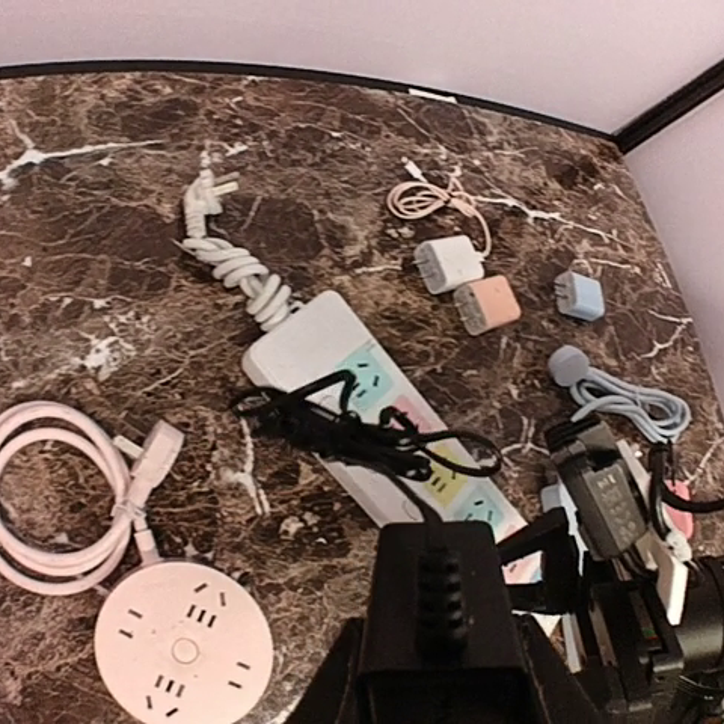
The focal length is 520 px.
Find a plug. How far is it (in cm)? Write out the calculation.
Position in the image: (448, 263)
Opposite edges: (440, 238), (459, 286)
Size in pixels = sqrt((459 - 440)**2 + (286 - 238)**2) = 52 px
Real size ~ 4.2 cm
Depth = focal length * real size / size in pixels = 520 * 4.2 / 52 = 42.0 cm
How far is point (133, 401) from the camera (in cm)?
27.7
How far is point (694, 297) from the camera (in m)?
0.736
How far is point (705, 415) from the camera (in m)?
0.624
